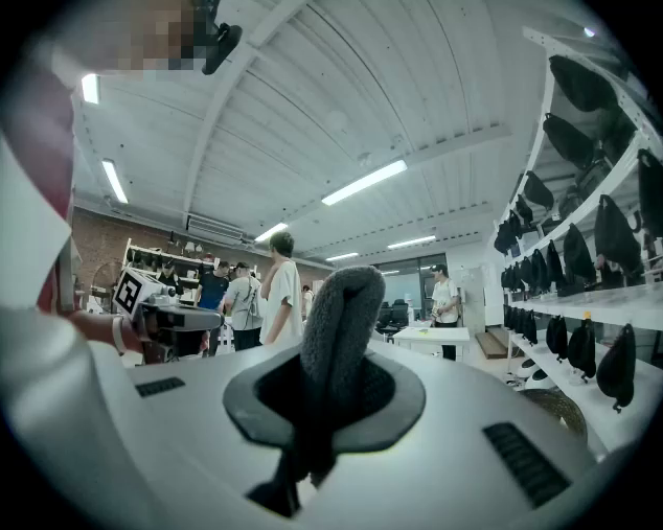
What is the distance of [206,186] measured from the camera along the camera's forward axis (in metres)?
2.10

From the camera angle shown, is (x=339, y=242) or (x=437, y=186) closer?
(x=437, y=186)

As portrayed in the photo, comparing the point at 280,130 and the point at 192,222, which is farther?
the point at 192,222

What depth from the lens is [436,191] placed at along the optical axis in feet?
7.47

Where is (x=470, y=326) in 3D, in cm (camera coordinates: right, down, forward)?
(364.2, 165.5, 322.6)

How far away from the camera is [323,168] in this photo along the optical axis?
1980 millimetres

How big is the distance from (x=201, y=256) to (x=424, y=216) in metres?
5.15

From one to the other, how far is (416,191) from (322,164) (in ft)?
5.43

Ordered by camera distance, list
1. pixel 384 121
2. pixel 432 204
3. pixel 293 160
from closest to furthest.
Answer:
pixel 384 121 → pixel 293 160 → pixel 432 204

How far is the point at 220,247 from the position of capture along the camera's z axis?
3843 mm

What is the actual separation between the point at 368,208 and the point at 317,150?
5.309 feet

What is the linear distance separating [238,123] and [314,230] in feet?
9.53

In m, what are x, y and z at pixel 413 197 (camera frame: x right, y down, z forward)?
(1.478, -1.215, 2.506)

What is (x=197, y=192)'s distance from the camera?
2.21 metres

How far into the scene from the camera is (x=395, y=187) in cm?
231.0

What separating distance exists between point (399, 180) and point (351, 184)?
3.075ft

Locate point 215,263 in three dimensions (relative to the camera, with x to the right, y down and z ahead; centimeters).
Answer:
(-268.2, -0.8, 318.0)

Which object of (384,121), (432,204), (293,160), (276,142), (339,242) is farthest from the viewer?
(339,242)

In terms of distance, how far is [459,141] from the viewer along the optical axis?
1.20 m

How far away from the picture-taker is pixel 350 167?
194.7 cm

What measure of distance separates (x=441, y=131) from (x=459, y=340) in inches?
88.00

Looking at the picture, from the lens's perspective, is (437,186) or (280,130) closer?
(280,130)

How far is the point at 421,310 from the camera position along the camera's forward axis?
472.4 cm
